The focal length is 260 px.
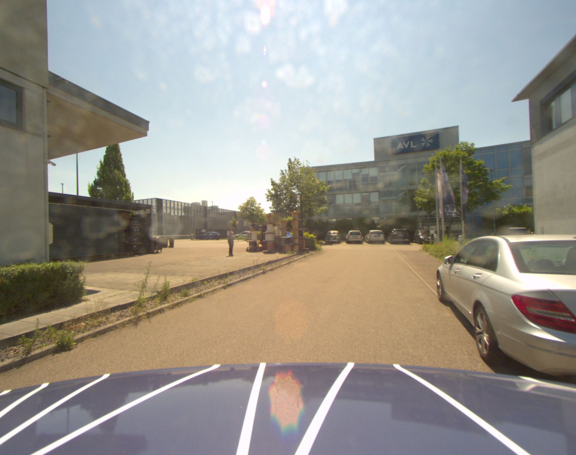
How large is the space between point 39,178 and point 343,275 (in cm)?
955

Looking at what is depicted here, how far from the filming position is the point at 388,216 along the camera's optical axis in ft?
126

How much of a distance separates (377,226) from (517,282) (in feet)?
108

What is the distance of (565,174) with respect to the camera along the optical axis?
13308 mm

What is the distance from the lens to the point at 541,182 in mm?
15247

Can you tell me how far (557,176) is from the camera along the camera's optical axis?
1389 centimetres

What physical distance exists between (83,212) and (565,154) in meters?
24.1

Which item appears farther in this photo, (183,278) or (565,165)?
(565,165)

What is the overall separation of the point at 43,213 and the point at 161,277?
4182mm

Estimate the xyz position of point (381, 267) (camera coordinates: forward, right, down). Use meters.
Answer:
(12.28, 4.18, 1.81)

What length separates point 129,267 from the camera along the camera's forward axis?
37.8 feet

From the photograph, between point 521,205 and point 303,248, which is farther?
point 521,205

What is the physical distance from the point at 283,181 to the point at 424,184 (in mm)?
15539

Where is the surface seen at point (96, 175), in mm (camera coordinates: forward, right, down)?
(19685, -15510, -4204)

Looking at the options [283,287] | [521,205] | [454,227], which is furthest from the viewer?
[454,227]

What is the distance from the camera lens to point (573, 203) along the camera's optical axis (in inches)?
502

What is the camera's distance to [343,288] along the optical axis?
7.84 metres

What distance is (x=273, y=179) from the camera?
32.0 m

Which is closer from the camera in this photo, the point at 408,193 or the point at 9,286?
the point at 9,286

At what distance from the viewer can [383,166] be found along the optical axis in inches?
1524

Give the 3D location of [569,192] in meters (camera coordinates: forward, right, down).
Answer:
(13.04, 12.52, -1.54)

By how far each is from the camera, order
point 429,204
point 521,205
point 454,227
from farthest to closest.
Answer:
1. point 454,227
2. point 521,205
3. point 429,204

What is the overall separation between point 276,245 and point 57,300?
17.1m
